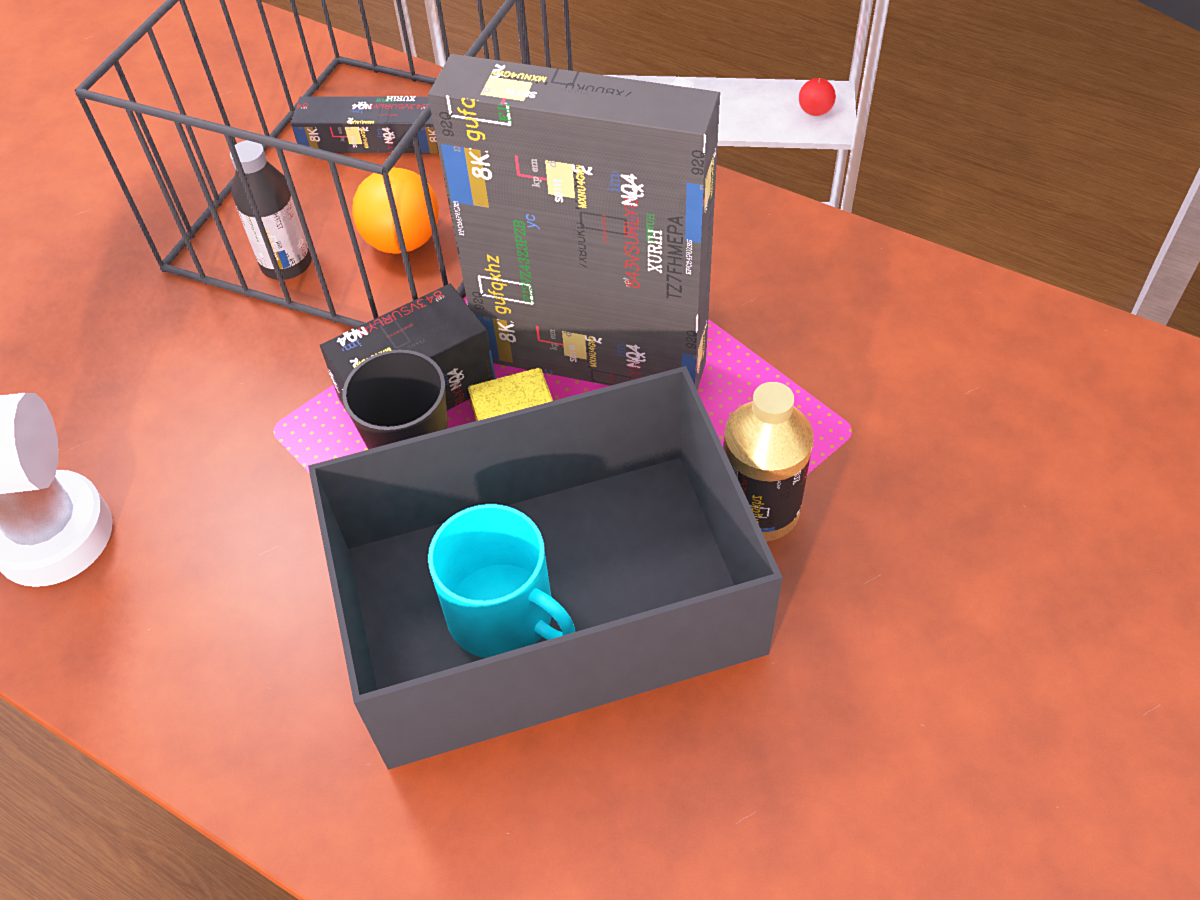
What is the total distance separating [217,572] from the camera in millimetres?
968

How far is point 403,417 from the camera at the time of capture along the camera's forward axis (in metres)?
1.00

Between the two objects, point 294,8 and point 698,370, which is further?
point 294,8

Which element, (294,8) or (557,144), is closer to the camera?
(557,144)

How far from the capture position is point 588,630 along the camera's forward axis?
790 mm

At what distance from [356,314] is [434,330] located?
0.15 meters

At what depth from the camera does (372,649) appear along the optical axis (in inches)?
36.12

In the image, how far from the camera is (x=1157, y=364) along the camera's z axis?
1.06 m

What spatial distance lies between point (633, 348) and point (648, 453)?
9.4cm

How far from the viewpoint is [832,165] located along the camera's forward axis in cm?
261.0

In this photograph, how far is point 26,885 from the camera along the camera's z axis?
1.75m

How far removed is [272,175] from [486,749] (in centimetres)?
56.4

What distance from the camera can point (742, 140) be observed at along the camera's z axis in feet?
7.16

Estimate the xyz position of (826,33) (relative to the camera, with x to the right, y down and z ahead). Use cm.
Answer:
(55.9, -102.7, 289.1)

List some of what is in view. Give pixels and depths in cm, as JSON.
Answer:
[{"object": "bottle", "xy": [271, 213], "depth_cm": 109.4}, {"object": "box", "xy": [581, 215], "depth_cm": 90.3}]

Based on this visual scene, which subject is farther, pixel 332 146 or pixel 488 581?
pixel 332 146

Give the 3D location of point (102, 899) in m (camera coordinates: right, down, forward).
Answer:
(-0.737, 0.665, 1.735)

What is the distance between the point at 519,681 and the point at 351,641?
0.12 m
